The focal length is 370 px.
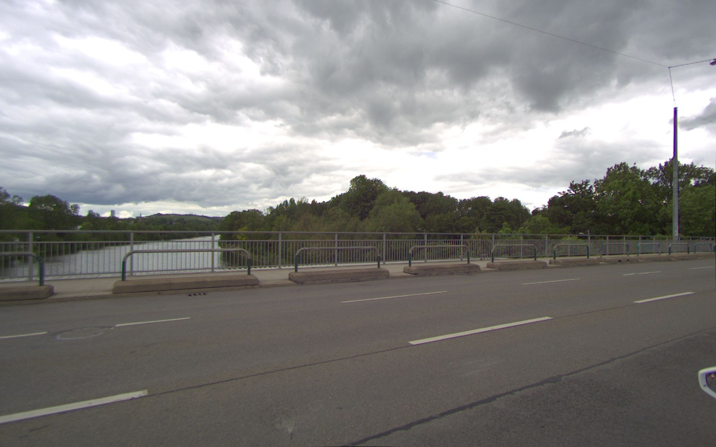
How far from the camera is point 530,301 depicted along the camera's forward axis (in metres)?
7.20

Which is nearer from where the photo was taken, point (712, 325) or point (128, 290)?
point (712, 325)

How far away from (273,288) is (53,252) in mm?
6380

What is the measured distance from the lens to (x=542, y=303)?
7140 millimetres

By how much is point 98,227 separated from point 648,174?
76.2 meters

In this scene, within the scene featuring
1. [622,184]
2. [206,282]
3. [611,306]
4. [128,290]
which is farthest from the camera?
[622,184]

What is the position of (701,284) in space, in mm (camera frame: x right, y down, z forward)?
(9174, 1494, 9887)

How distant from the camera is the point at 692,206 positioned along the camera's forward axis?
48580 mm

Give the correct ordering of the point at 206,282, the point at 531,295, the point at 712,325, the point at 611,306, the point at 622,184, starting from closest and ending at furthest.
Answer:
the point at 712,325 → the point at 611,306 → the point at 531,295 → the point at 206,282 → the point at 622,184

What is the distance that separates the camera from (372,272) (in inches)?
464

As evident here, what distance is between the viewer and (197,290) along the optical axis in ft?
28.9

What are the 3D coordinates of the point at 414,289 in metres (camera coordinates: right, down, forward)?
(1.27, 1.45, 8.72)

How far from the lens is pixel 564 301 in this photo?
7.25 m

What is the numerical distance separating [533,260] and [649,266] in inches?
180

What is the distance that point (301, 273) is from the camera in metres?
10.6

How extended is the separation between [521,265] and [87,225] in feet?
51.0

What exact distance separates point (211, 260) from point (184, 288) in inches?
131

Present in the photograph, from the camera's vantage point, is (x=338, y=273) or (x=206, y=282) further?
(x=338, y=273)

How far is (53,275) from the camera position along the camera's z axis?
9978mm

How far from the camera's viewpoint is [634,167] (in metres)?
61.9

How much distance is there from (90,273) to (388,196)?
226 ft

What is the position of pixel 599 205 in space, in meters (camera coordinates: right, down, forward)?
(39.42, -3.27, 60.64)

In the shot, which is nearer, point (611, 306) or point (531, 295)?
point (611, 306)
